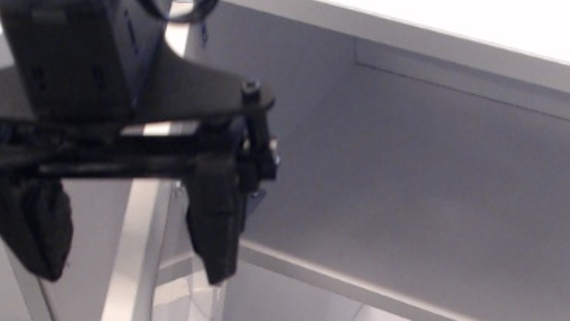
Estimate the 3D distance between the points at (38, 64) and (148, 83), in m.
0.033
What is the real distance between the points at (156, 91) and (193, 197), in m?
0.032
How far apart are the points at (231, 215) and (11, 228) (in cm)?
6.9
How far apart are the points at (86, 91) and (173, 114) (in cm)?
2.4
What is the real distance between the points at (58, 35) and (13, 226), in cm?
7.3
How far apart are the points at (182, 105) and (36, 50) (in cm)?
4.1
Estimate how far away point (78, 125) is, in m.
0.261
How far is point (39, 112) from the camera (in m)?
0.261
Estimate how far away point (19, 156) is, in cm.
28.1
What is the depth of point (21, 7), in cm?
22.6
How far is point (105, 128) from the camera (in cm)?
26.2
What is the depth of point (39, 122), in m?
0.264
